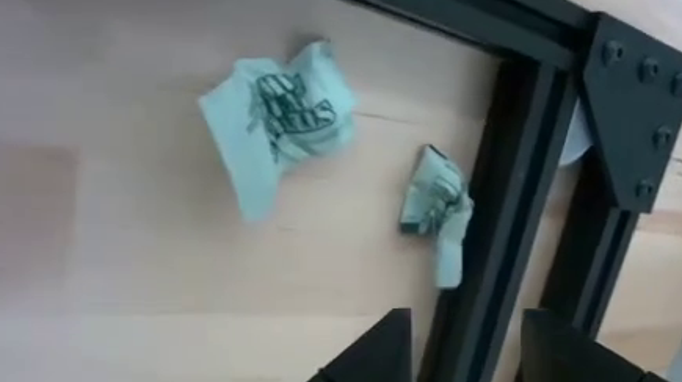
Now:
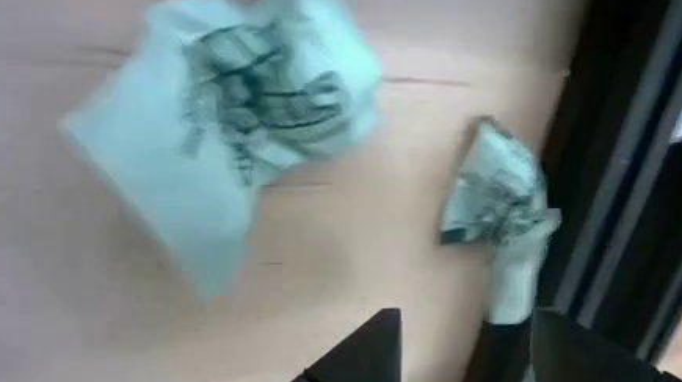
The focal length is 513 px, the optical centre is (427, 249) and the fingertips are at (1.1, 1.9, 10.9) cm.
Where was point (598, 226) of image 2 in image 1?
[509, 220]
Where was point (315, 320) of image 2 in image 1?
[312, 276]
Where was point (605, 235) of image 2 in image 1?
[518, 230]
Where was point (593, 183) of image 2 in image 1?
[502, 189]
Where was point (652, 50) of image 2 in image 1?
[531, 104]
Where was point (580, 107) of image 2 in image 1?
[491, 141]
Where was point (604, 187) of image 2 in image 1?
[510, 191]
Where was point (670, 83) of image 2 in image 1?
[549, 125]
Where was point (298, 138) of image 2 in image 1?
[307, 139]
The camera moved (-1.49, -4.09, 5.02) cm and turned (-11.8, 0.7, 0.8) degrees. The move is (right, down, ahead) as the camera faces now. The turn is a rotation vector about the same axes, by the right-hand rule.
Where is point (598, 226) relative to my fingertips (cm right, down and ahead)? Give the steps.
Same point in image 1: (509, 220)
Lens distortion: small
Without the rotation = (509, 220) rotated by (11.8, -0.7, -0.8) degrees = (504, 110)
Parallax in y = 110 - 226 = -116 px
Pixels from centre = 110 - 249 = -139 px
Depth = (focal length * move down - pixels from centre * move ahead) / parallax = (513 * (-4.09) - (-139) * 5.02) / (-116) = (-2098.17 - (-697.78)) / (-116) = -1400.39 / (-116) = 12.1 cm
Right of the camera = (x - centre x) * depth / focal length = (598 - 427) * 12.1 / 513 = 4.0 cm
Down from the camera = (y - centre y) * depth / focal length = (226 - 249) * 12.1 / 513 = -0.5 cm
From the fingertips = (right, down, depth) - fingertips = (4.0, -0.5, 12.1) - (1.1, 1.9, 10.9) = (2.9, -2.4, 1.2) cm
Is that point where the fingertips would close? no
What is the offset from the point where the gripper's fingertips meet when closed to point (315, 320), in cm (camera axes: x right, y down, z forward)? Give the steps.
Same point in image 1: (312, 276)
Lens distortion: small
Without the rotation = (312, 276) rotated by (11.8, -0.7, -0.8) degrees = (304, 171)
Parallax in y = 171 - 320 = -149 px
Pixels from centre = 171 - 249 = -78 px
Depth = (focal length * move down - pixels from centre * move ahead) / parallax = (513 * (-4.09) - (-78) * 5.02) / (-149) = (-2098.17 - (-391.56)) / (-149) = -1706.61 / (-149) = 11.5 cm
Right of the camera = (x - centre x) * depth / focal length = (315 - 427) * 11.5 / 513 = -2.5 cm
Down from the camera = (y - centre y) * depth / focal length = (320 - 249) * 11.5 / 513 = 1.6 cm
From the fingertips = (right, down, depth) - fingertips = (-2.5, 1.6, 11.5) - (1.1, 1.9, 10.9) = (-3.6, -0.3, 0.6) cm
Is that point where the fingertips would close? maybe
